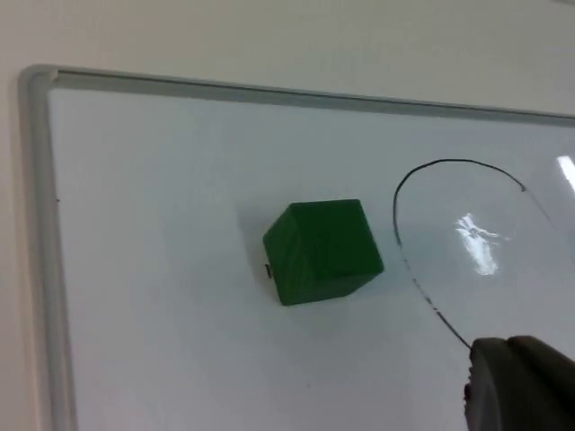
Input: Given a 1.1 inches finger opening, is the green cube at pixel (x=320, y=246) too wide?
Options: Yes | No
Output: Yes
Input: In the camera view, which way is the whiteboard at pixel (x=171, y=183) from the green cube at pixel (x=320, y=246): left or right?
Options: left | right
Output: left
